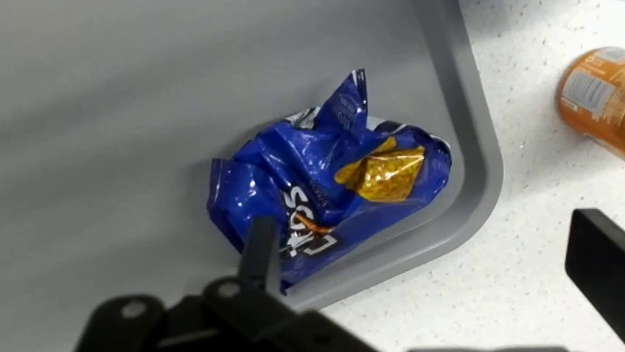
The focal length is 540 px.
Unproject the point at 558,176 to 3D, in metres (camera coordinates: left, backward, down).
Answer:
(-0.172, -0.373, 0.000)

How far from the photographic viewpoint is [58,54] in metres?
0.293

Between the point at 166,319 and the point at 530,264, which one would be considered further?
the point at 530,264

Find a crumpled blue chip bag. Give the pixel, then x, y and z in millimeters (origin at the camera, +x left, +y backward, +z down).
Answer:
(325, 179), at (-7, -282, 2)

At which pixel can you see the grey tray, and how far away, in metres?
[68,98], 0.303 metres

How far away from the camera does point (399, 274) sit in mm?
369

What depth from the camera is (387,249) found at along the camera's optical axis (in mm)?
370

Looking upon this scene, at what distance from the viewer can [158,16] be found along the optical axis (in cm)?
29.1

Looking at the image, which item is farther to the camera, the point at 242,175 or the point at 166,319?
the point at 242,175

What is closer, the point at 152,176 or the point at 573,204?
the point at 152,176

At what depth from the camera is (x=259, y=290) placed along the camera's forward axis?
0.112 m

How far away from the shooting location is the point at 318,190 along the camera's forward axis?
29.2 cm

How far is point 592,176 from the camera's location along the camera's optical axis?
37.7cm

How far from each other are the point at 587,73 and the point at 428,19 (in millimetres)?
104

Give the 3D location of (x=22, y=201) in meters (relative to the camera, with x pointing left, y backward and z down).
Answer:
(0.174, -0.326, 0.015)

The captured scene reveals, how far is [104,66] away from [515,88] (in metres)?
0.248

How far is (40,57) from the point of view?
0.292 meters

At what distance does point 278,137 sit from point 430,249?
0.464ft

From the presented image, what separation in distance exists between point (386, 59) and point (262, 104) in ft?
0.258
